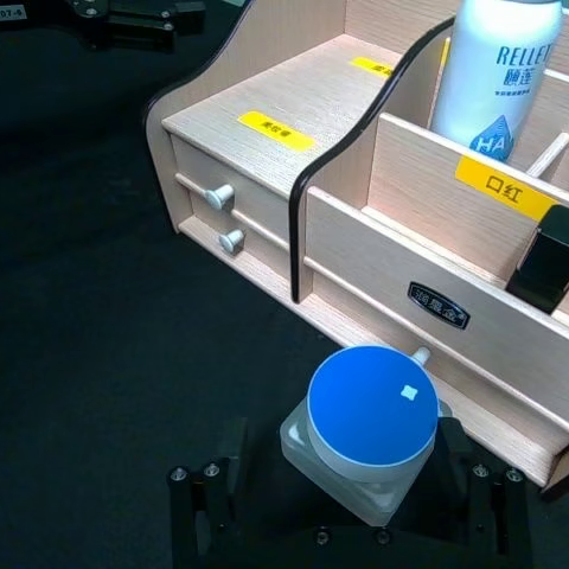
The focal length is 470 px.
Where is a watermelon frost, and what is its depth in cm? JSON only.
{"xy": [368, 426], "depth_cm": 18.2}
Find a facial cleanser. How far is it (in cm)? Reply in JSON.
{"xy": [494, 78], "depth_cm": 19.9}
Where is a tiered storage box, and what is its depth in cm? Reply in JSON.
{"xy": [301, 108], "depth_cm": 28.1}
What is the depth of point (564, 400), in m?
0.188
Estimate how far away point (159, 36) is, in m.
0.284
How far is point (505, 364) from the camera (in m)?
0.200
